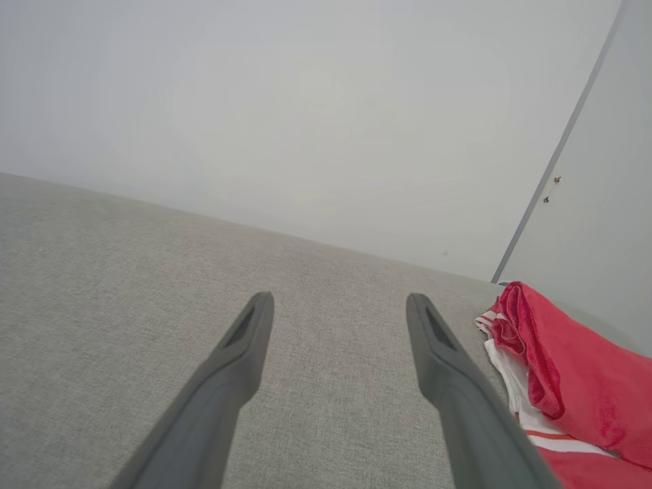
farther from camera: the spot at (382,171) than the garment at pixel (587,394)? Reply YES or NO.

YES

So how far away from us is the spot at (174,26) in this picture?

535 millimeters

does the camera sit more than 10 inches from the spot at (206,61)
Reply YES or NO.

YES

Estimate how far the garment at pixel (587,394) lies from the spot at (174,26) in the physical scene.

699 millimeters

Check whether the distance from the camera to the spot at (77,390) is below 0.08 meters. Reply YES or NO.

NO

